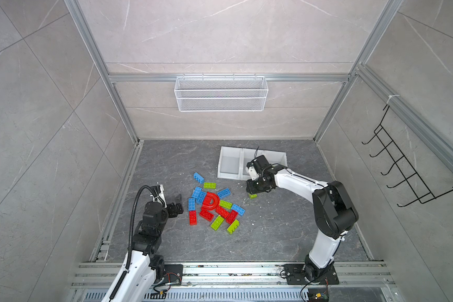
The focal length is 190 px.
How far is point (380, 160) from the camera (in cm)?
80.3
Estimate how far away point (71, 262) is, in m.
0.742
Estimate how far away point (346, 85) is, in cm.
95.5
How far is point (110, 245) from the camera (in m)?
0.830
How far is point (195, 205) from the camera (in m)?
0.932
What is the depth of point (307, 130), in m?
1.225
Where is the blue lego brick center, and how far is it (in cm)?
(224, 193), 96.5 cm
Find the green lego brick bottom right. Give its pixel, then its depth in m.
(233, 226), 0.848 m
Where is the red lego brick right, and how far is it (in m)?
(232, 215), 0.896 m
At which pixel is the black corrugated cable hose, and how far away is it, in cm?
(127, 259), 53.0 cm
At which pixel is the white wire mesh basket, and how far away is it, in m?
(203, 89), 0.935 m
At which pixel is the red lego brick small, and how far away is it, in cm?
(206, 214), 89.5 cm
